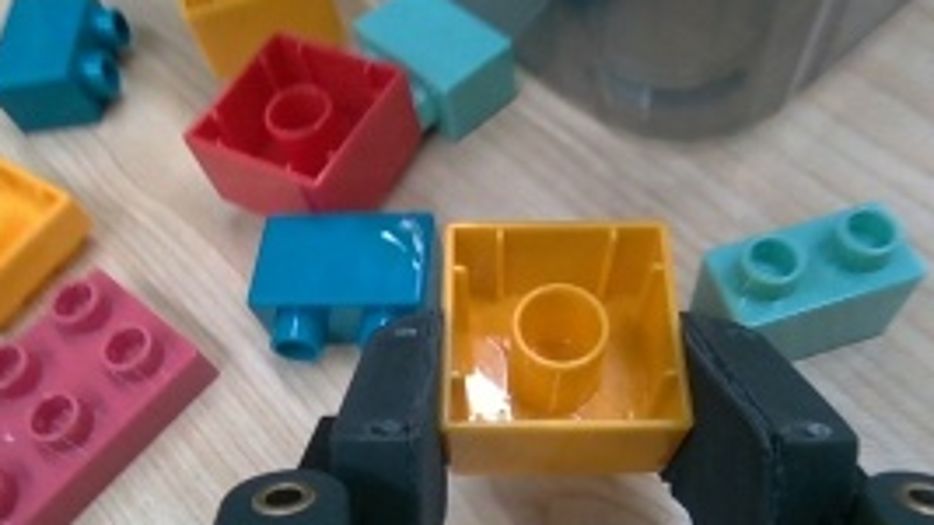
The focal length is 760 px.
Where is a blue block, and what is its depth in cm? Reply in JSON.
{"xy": [337, 274], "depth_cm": 13.2}
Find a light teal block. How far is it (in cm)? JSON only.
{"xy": [809, 274], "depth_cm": 11.9}
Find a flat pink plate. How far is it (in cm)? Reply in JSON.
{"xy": [5, 435], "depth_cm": 13.0}
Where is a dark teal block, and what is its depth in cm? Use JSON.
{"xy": [54, 54], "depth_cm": 16.9}
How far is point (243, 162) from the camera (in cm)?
13.8
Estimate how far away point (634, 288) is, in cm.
10.5
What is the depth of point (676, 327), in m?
0.091
